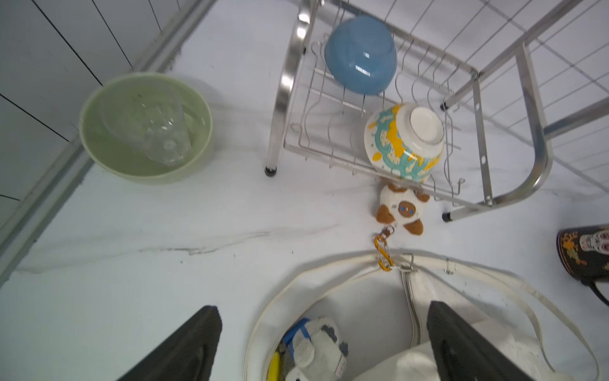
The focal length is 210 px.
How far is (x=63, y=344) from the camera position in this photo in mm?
198

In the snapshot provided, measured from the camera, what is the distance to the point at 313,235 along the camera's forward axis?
0.295 meters

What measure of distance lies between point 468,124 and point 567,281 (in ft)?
1.169

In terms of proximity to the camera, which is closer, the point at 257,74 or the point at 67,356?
the point at 67,356

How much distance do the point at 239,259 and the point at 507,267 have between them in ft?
1.521

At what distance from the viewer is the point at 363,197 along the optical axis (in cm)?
33.4

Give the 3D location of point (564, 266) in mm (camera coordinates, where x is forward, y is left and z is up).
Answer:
(432, -506, -143)

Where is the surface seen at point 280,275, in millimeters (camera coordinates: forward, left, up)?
(270, 43, -99)

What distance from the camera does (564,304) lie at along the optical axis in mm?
410

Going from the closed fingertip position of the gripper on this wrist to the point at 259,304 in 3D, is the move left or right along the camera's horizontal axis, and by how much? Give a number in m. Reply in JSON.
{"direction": "left", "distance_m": 0.067}

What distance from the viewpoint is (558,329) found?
0.389m

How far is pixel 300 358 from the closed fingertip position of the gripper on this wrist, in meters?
0.136

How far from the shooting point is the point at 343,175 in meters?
0.333

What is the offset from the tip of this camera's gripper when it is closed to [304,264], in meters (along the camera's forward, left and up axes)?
(0.187, 0.014, -0.040)

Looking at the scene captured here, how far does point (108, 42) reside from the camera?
0.282 m

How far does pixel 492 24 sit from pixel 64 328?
64.1 cm

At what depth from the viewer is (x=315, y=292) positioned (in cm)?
27.7

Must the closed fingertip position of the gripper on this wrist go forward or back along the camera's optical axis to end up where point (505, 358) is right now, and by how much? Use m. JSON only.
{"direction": "back", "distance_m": 0.030}

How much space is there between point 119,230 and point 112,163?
0.228 feet

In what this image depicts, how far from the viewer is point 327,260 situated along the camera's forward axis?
0.292 m

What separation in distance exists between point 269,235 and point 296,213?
1.82 inches

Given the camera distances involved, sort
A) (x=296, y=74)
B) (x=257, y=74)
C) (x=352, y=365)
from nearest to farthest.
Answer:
(x=296, y=74)
(x=352, y=365)
(x=257, y=74)

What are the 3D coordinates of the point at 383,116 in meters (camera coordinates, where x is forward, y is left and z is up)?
(0.287, -0.092, 0.094)

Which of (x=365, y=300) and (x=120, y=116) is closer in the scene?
(x=120, y=116)

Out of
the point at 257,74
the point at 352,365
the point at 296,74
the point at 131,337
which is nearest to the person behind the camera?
the point at 296,74

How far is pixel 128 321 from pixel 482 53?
0.613 metres

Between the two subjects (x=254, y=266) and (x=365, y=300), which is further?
(x=365, y=300)
